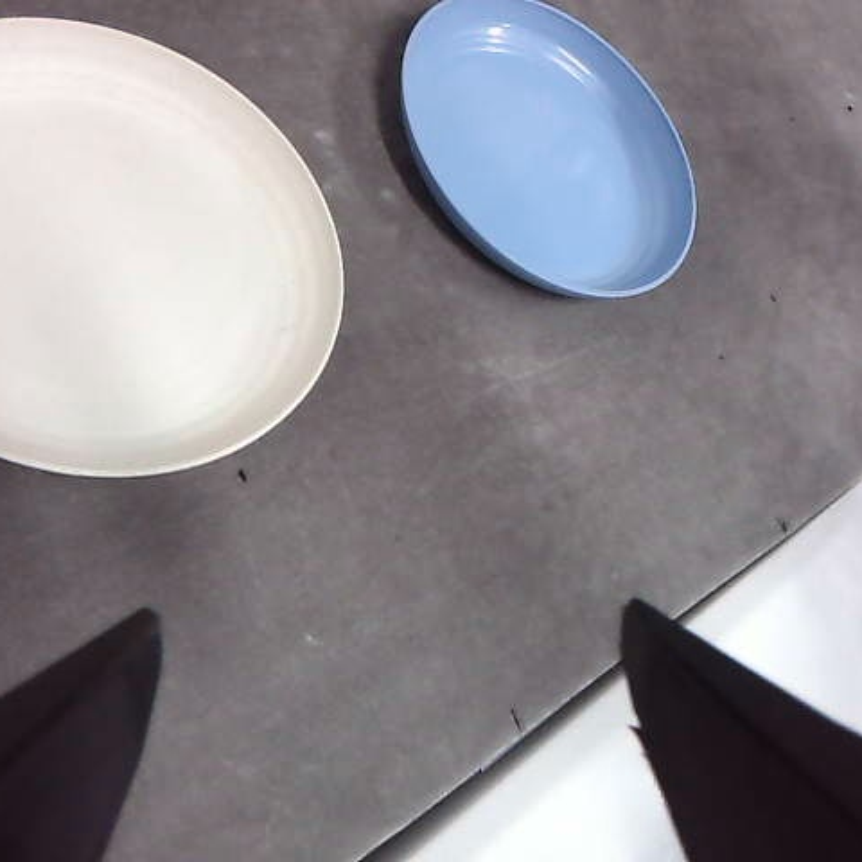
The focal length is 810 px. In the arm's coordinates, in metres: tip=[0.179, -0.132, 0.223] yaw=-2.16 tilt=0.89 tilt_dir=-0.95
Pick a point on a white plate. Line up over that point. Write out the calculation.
White plate: pixel (67, 243)
Where the gripper would land: (172, 750)
Gap right in the picture ≈ -0.066 m
Gap up in the picture ≈ 0.190 m
Picture right, in the arm's axes = (cos(yaw), sin(yaw)) = (cos(-2.16), sin(-2.16)) = (-0.556, -0.831)
Picture up, in the arm's axes = (-sin(yaw), cos(yaw)) = (0.831, -0.556)
Move = gap right × picture right + gap up × picture up = -0.066 × (-0.556, -0.831) + 0.190 × (0.831, -0.556) = (0.195, -0.051) m
New position = tip + move = (0.179, -0.132) + (0.195, -0.051) = (0.374, -0.183) m
Length of the move = √(0.195² + (-0.051)²) = 0.202 m
Lined up before moving (within 0.02 m)? 0.202 ≥ 0.02, so no
